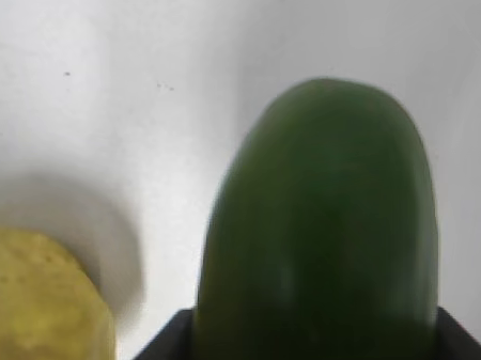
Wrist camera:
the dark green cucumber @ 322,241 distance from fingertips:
0.042 meters
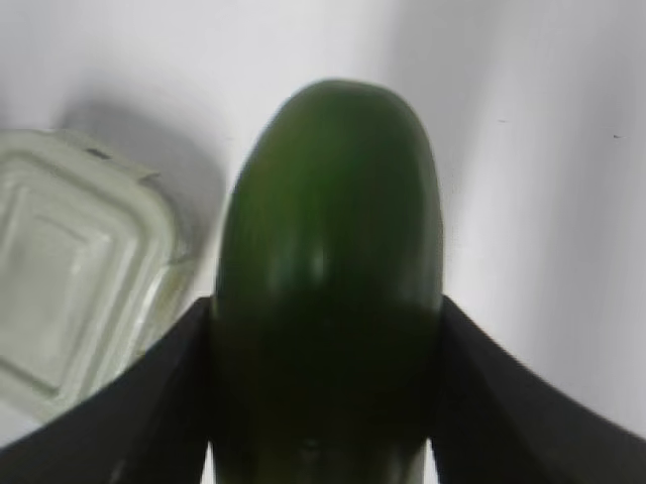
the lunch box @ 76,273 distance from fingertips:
0.162 meters
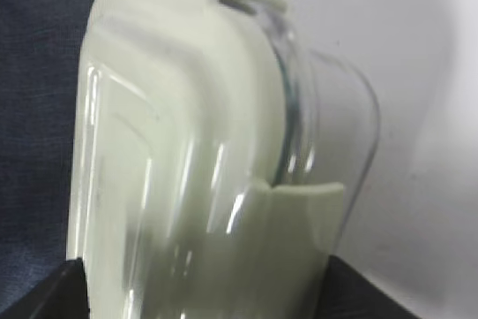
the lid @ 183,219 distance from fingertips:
0.025 meters
